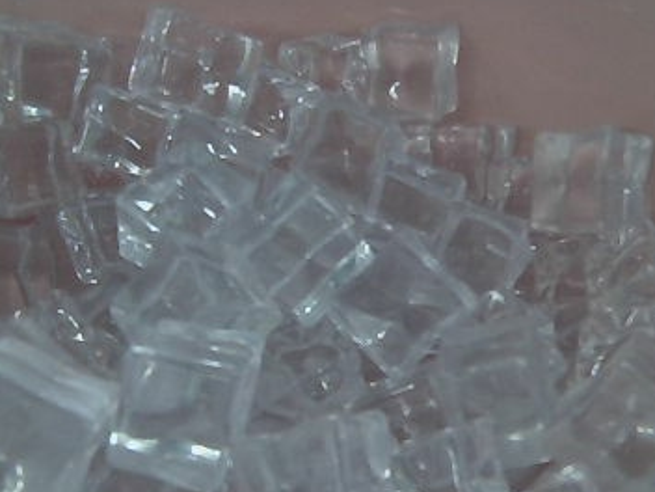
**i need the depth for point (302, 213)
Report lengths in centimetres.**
about 19.2 centimetres

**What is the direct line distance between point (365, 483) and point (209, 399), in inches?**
about 1.4 inches

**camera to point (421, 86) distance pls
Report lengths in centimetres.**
about 22.9 centimetres

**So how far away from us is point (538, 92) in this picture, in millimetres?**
about 225 millimetres

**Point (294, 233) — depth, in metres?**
about 0.190 metres

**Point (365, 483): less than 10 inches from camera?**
yes

